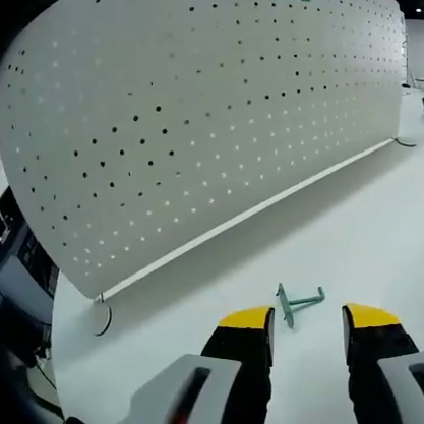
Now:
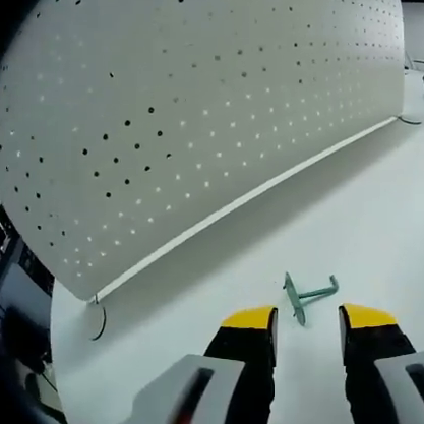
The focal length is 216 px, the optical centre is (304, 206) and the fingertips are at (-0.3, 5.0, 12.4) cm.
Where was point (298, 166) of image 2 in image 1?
[295, 186]
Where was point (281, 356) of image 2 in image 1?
[277, 356]
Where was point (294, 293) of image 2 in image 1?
[285, 300]
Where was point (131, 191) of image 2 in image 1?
[142, 202]
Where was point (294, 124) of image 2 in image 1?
[293, 147]
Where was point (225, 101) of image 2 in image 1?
[229, 125]
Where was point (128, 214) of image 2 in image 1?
[138, 222]
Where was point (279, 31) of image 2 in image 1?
[281, 60]
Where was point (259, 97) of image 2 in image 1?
[262, 121]
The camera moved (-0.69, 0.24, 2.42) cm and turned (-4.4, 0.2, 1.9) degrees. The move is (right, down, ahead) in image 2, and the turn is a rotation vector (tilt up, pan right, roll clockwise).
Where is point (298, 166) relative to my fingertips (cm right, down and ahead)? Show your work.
Same point in image 1: (295, 186)
Lens distortion: small
With the camera's turn undone = (295, 186) rotated by (4.4, -0.2, -1.9) degrees = (293, 169)
Shift in x = 293 - 298 = -5 px, too small to triangulate
Estimated depth: about 31.0 cm
Right of the camera = (x - centre x) * depth / focal length = (298 - 304) * 31.0 / 216 = -0.9 cm
Down from the camera = (y - centre y) * depth / focal length = (166 - 206) * 31.0 / 216 = -5.7 cm
From the fingertips = (right, down, depth) - fingertips = (-0.9, -5.7, 31.0) - (-0.3, 5.0, 12.4) = (-0.6, -10.7, 18.6) cm
If I closed now, would that point be between the fingertips? no
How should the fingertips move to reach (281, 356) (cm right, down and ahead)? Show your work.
Same point in image 1: (277, 356)
Lens distortion: too large to triangulate
Estimated depth: about 13.0 cm
Right of the camera: about -1.7 cm
Down from the camera: about 11.1 cm
From the fingertips = (right, down, depth) - fingertips = (-1.7, 11.1, 13.0) - (-0.3, 5.0, 12.4) = (-1.4, 6.1, 0.6) cm
If I closed now, would that point be between the fingertips? no
